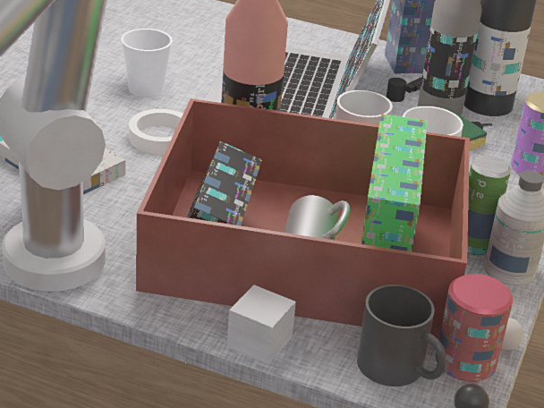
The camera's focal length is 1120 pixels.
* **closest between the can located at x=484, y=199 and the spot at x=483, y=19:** can located at x=484, y=199
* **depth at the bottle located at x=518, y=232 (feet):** 4.7
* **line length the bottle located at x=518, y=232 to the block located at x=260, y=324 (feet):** 1.2
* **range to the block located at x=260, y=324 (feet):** 4.3
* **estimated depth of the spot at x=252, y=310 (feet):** 4.3
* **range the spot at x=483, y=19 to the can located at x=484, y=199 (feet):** 1.4
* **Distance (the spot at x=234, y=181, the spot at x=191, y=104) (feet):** 0.6
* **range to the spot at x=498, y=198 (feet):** 4.9
